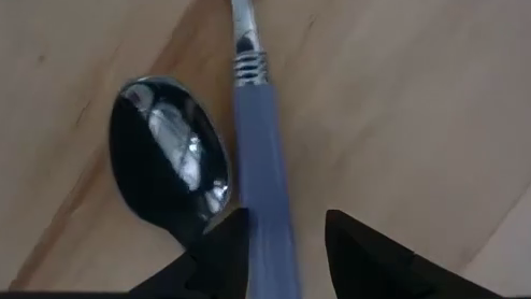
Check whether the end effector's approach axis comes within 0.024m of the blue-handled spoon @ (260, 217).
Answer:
Yes.
